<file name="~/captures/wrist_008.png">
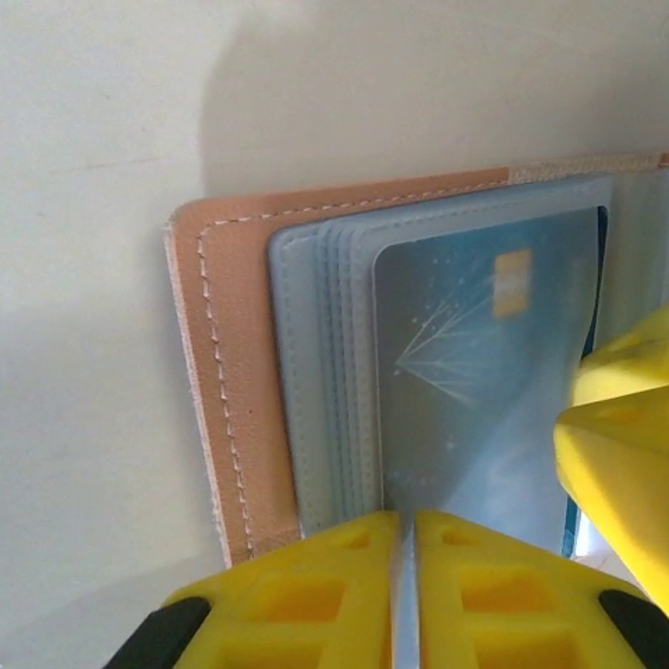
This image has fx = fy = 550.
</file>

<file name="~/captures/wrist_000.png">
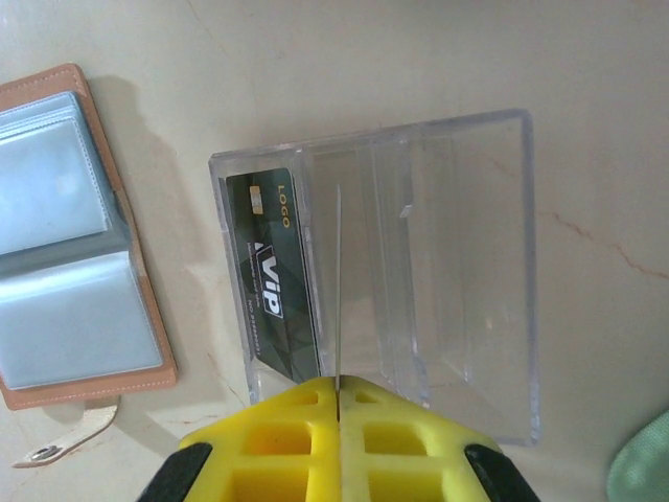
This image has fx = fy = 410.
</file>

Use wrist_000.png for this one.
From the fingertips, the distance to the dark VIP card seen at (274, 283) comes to 7.2 cm.
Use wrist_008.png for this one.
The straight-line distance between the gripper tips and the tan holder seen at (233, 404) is 3.8 cm.
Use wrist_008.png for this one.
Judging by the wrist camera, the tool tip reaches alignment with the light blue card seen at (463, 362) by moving up.
